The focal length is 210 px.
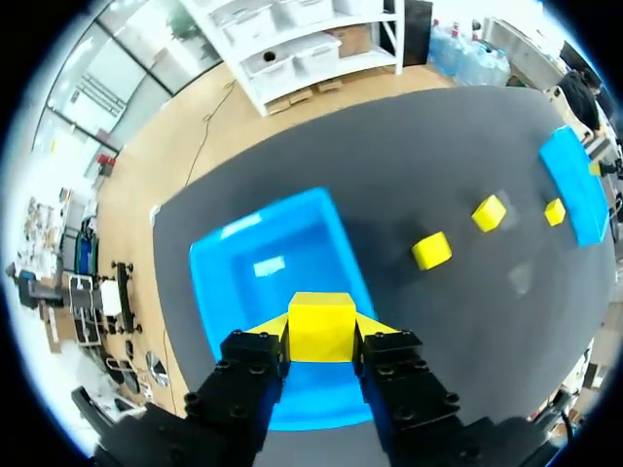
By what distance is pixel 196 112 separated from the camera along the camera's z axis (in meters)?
1.505

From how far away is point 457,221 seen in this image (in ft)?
0.723

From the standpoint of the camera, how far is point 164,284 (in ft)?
0.938

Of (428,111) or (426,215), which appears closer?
(426,215)

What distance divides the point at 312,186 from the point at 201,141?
65.32 inches

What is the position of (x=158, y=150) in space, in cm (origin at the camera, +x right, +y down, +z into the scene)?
(-173.9, -93.8, 152.2)

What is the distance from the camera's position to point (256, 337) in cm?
8.2

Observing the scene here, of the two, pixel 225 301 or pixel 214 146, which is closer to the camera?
pixel 225 301

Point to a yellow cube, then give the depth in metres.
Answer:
(321, 315), 0.096 metres

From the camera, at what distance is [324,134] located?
28.0 centimetres

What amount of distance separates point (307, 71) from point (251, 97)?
412mm

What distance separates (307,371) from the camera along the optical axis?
8.47 inches

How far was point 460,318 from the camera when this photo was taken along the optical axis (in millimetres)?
195

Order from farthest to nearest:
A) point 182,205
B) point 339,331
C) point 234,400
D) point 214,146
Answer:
point 214,146, point 182,205, point 339,331, point 234,400

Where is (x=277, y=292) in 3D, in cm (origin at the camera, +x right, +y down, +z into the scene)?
(-5.3, 6.7, 24.3)

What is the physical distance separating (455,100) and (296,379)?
1.704 ft

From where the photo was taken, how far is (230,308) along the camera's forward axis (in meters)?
0.226

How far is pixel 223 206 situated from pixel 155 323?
166.9cm
